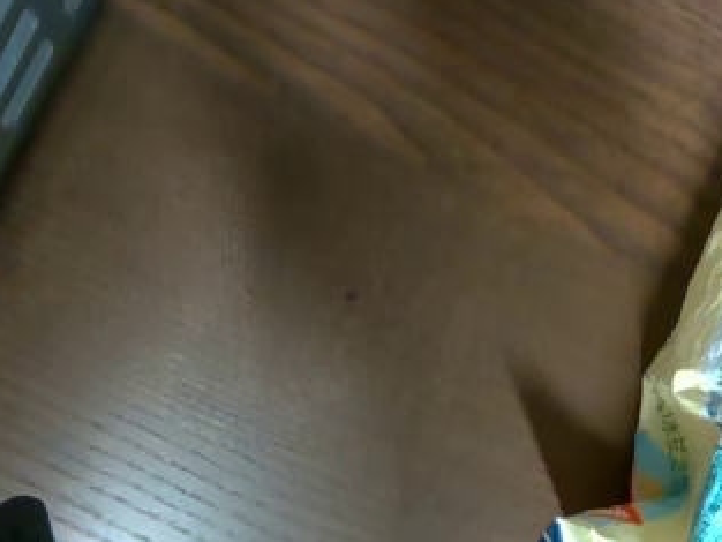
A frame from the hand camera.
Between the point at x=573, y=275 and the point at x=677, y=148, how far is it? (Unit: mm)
67 mm
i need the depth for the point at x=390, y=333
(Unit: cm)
26.9 cm
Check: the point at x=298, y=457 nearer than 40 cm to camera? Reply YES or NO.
YES
